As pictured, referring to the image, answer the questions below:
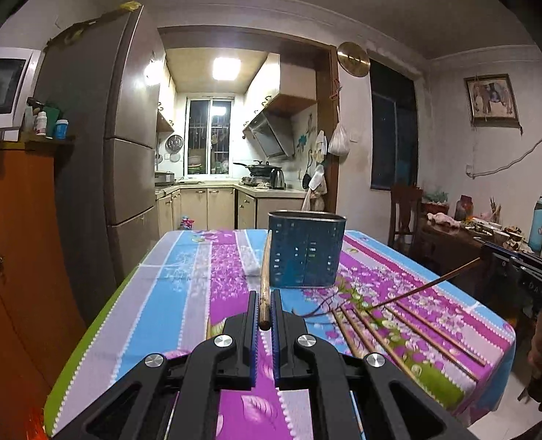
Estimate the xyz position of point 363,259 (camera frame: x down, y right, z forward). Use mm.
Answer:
(110, 265, 597)

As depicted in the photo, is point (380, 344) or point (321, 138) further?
point (321, 138)

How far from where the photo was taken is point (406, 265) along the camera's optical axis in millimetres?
569

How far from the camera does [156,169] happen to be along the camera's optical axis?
3.168 m

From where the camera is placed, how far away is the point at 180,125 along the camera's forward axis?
10.584 ft

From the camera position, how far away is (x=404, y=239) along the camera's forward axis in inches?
77.93

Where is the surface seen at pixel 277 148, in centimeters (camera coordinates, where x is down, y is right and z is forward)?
(-86.6, 8.8, 264.1)

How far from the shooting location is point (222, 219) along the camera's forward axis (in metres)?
3.249

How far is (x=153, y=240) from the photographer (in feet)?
3.939

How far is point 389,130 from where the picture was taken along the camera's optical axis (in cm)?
188.8

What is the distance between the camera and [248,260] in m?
0.560

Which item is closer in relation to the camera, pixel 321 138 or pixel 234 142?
pixel 321 138

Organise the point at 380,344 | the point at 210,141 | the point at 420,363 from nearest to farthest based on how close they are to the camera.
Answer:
the point at 420,363 < the point at 380,344 < the point at 210,141

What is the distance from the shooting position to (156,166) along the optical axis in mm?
3169

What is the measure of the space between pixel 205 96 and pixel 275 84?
1.998 m

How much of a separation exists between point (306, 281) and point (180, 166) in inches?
134.37

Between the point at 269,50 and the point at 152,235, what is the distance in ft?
5.766

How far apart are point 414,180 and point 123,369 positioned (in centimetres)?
275.1

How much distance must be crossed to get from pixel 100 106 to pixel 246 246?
824 mm

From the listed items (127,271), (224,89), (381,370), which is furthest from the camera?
(224,89)

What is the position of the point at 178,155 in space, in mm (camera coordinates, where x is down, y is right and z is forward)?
(-1055, -1460, 3283)

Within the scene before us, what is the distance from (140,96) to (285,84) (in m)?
1.308

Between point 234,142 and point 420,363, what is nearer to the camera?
point 420,363
